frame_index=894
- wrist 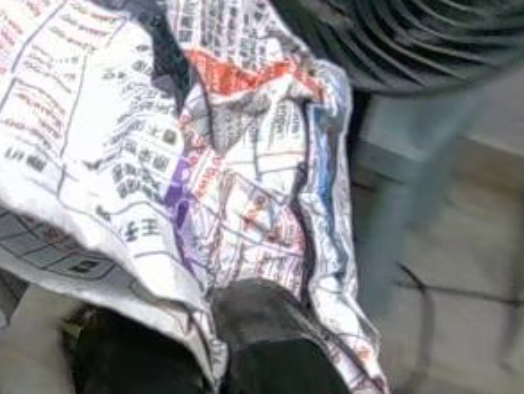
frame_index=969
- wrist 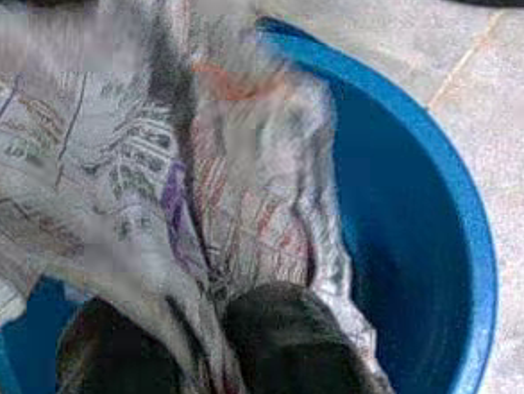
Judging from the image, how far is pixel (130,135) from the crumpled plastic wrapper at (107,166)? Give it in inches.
0.3 inches
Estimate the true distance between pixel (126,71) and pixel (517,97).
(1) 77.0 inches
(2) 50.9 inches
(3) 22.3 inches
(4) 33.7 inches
3
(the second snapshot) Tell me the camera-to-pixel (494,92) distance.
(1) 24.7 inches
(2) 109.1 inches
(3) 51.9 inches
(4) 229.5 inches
1
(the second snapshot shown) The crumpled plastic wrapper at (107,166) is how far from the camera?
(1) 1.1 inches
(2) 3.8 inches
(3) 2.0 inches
2
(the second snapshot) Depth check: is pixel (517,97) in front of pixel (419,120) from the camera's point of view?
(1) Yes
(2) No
2
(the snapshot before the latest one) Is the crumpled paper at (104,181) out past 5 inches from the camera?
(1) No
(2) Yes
1
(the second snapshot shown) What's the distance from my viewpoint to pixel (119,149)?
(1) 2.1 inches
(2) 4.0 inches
2
